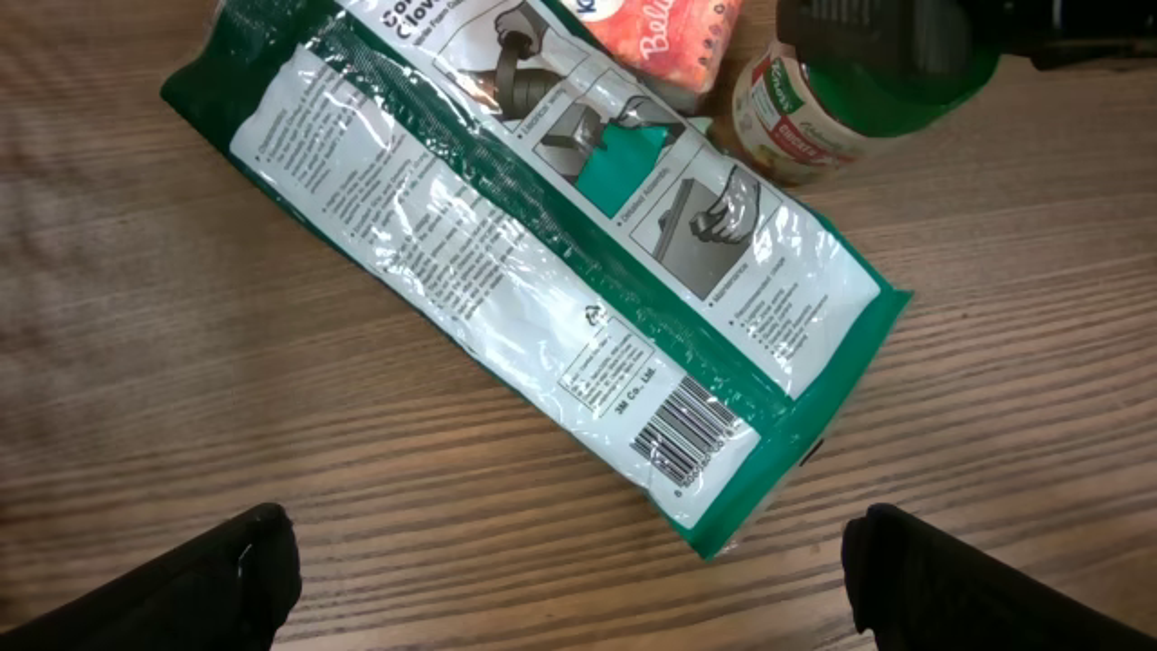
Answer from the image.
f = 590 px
Input: Ranked by vertical place in the image, with rank 1 nearest the top edge, which of the green packet at (669,304) or the barcode has the lower-numbered rank? Answer in JSON.
Output: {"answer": "the green packet"}
Input: Suppose the gripper picks items starting from the bottom of the frame and working up. Which of the green packet at (669,304) or the barcode does it pick second? Answer in JSON.
Output: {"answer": "the green packet"}
